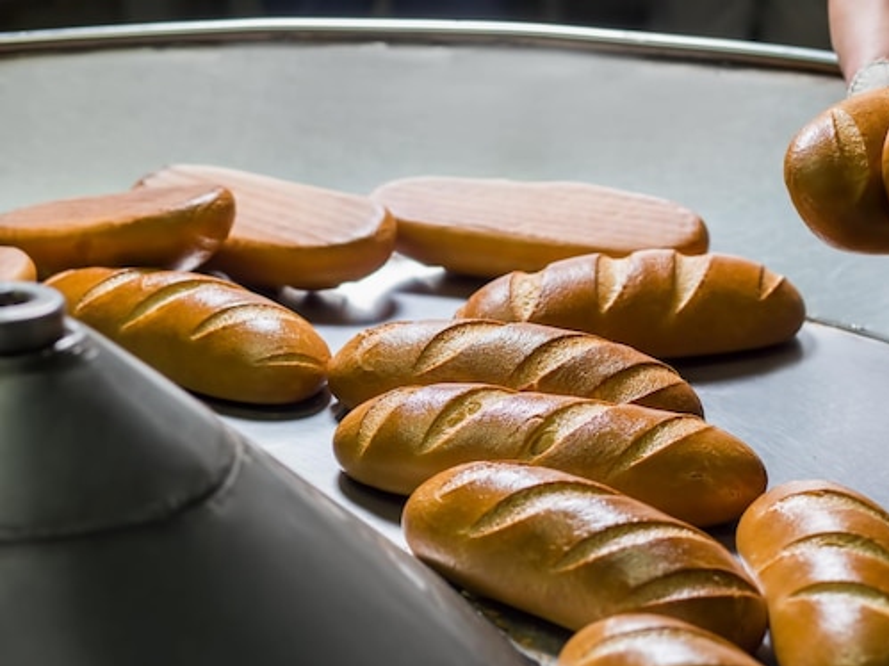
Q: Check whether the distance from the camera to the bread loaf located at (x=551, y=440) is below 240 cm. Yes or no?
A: Yes.
